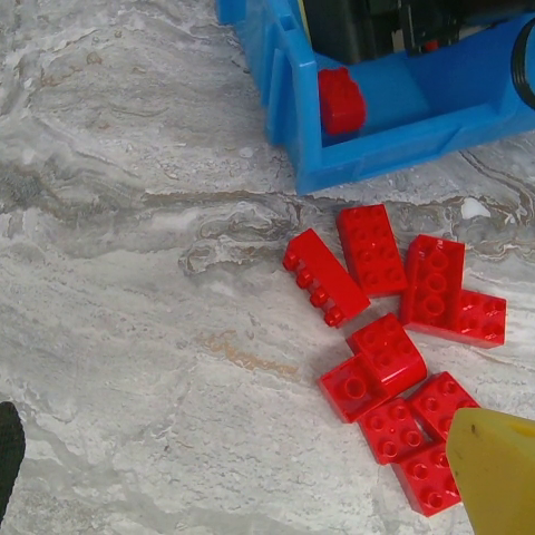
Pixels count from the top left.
3D distance between the blue bin at pixel column 449, row 99 and the red lego at pixel column 336, row 294 (cm): 18.7
more distant of the blue bin / the red lego at pixel column 336, row 294: blue bin
width (the red lego at pixel column 336, row 294) (cm): 2.9
longest extent of the red lego at pixel column 336, row 294 (cm): 6.4
